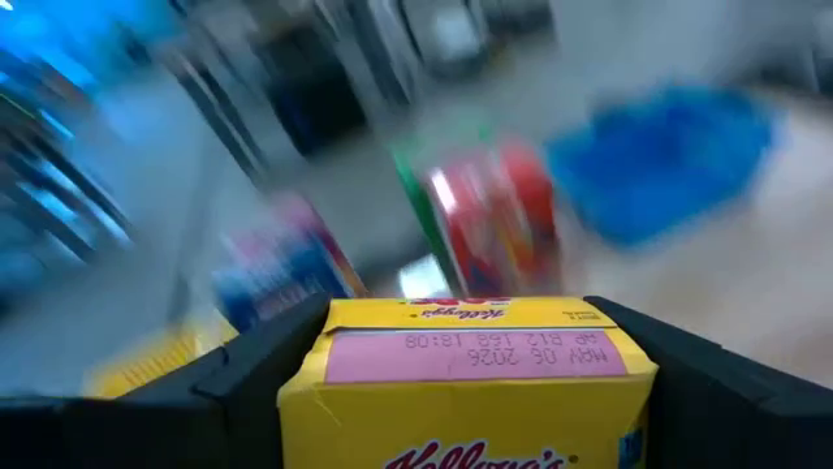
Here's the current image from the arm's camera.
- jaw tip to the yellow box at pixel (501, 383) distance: 3.9 centimeters
